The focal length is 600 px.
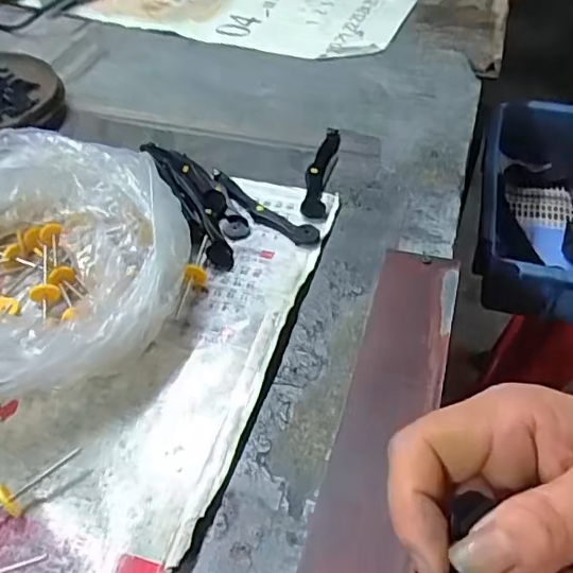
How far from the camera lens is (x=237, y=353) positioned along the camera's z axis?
0.342m

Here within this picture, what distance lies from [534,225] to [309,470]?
47.5cm

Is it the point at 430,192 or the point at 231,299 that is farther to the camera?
the point at 430,192

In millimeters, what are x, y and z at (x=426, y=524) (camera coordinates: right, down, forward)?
(42, 72, 181)

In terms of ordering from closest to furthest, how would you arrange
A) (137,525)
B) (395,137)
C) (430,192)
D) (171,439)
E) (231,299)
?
(137,525) → (171,439) → (231,299) → (430,192) → (395,137)

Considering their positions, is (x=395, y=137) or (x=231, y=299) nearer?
(x=231, y=299)

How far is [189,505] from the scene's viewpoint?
0.927ft

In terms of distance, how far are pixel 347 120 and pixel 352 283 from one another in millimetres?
186

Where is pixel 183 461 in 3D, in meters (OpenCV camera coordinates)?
(-0.052, 0.087, 0.300)

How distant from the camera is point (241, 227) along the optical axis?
41.6 cm

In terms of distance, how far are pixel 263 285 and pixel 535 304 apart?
30.0 cm

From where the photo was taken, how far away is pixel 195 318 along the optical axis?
364 mm

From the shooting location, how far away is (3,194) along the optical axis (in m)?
0.384

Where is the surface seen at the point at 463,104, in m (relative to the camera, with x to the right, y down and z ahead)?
(0.157, -0.161, 0.532)

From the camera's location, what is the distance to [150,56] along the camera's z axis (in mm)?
585

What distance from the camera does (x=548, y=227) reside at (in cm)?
65.8

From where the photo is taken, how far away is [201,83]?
0.553 m

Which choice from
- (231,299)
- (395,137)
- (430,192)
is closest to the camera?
(231,299)

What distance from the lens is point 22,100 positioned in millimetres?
506

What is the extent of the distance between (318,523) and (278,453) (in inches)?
1.62

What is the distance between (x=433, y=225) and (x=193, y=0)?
1.469 ft

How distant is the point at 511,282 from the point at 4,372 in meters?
0.425

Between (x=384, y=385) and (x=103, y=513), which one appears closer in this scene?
(x=103, y=513)
